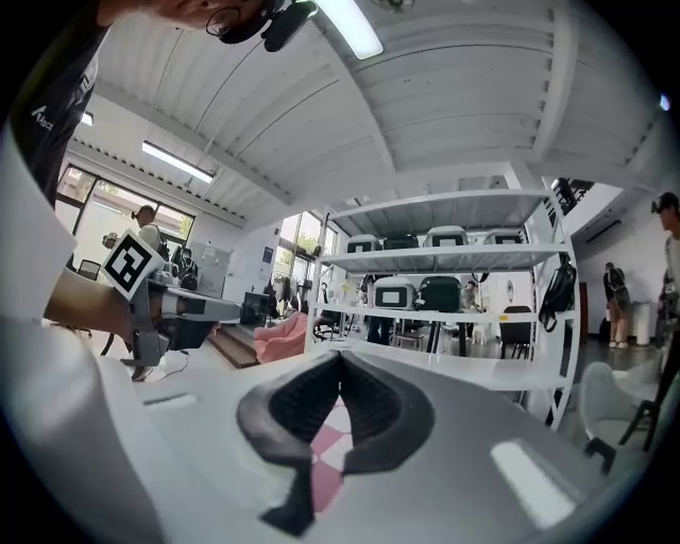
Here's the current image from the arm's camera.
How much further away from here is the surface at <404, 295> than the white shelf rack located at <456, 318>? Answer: The surface at <404, 295> sits 28 centimetres further back.
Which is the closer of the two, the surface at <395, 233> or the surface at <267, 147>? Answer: The surface at <395, 233> is closer to the camera.
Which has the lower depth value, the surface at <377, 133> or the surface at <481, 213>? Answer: The surface at <481, 213>, I think.
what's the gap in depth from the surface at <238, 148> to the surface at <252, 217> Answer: The surface at <252, 217> sits 209 centimetres further back.
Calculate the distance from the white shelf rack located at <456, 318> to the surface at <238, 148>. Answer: Around 313 centimetres, point to point.
